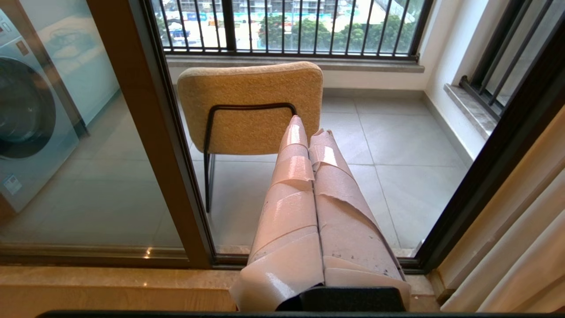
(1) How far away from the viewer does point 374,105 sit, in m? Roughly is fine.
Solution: Around 2.19 m.
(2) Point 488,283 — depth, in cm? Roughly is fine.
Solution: Around 83 cm.
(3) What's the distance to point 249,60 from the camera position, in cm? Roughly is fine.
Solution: Around 213 cm.
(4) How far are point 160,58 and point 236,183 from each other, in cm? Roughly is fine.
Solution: Around 101 cm.
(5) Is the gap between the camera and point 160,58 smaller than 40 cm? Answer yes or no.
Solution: No.
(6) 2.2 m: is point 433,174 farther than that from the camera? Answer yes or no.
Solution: No.
